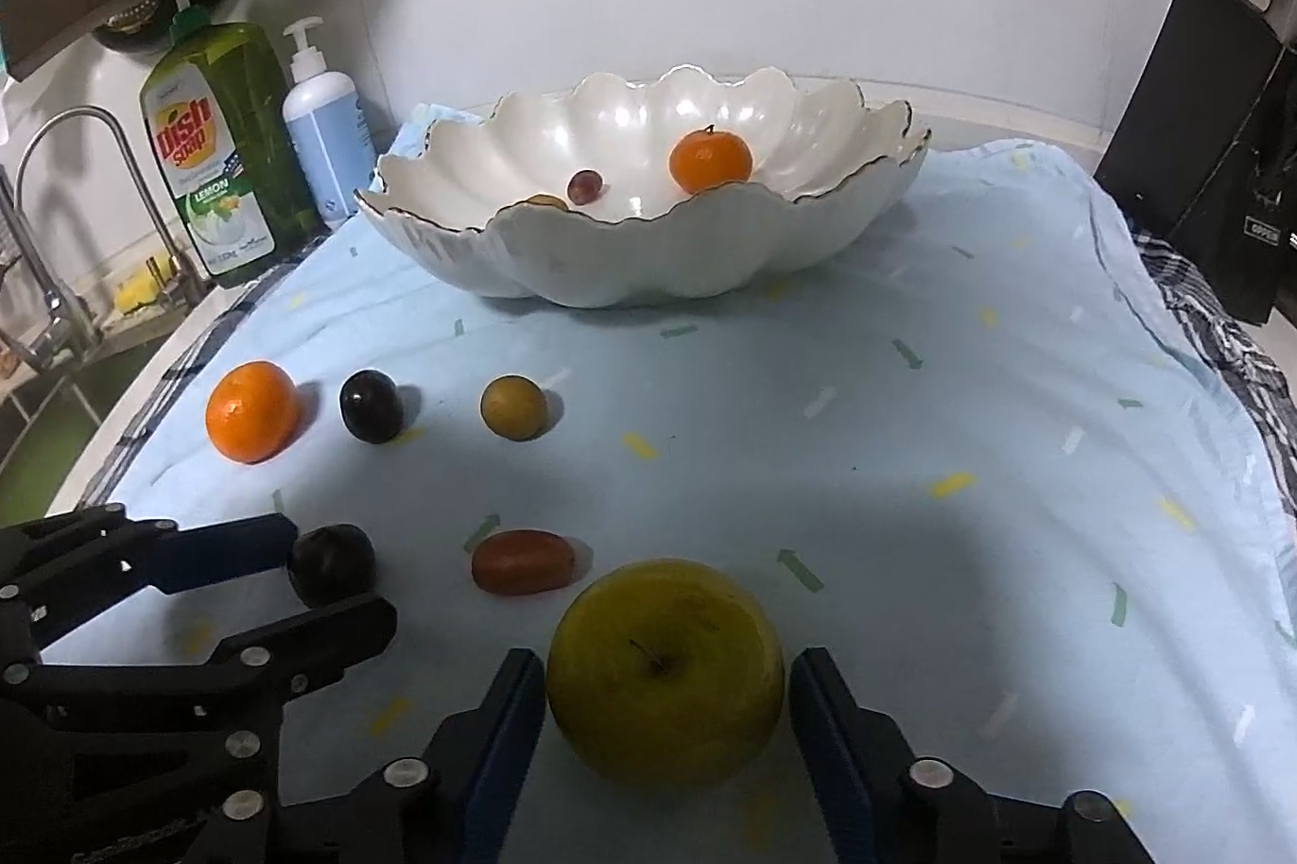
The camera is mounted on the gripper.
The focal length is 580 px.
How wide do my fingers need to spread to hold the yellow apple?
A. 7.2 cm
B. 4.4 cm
B
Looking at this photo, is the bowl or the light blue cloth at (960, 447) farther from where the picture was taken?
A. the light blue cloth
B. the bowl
B
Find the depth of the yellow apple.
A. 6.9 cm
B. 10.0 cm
B
